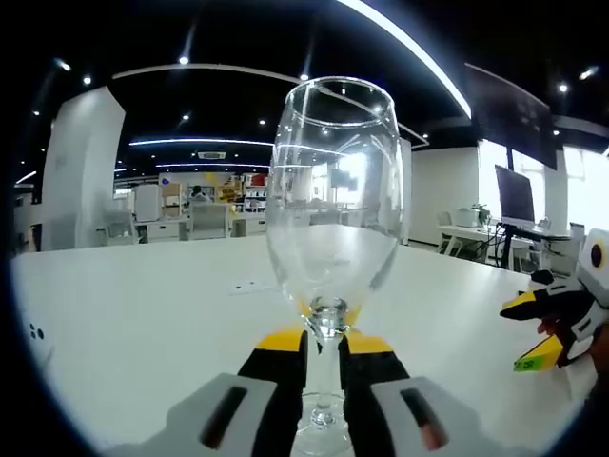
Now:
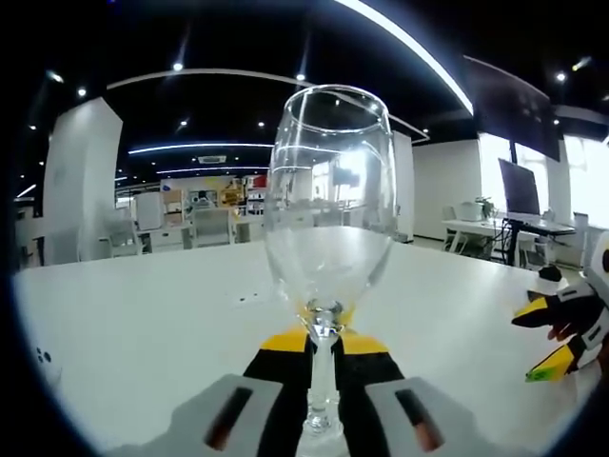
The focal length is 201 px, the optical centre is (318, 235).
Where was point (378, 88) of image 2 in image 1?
hidden
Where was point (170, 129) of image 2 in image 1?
[172, 122]
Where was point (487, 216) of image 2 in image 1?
[483, 223]
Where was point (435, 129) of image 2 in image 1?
[434, 135]
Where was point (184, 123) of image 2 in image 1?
[186, 117]
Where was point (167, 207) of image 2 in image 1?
[165, 200]
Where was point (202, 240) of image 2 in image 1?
[198, 234]
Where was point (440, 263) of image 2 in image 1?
[433, 263]
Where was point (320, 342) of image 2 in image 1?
moved
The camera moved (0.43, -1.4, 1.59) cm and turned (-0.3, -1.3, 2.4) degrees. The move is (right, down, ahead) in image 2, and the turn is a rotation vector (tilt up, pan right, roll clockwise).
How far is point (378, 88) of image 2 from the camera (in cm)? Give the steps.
Match in image 1: hidden, so can't triangulate
Depth by eye ≈ 251.0 cm
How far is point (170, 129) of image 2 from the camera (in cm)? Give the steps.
Match in image 1: (172, 122)
Lens distortion: too large to triangulate
Depth by eye ≈ 300.5 cm
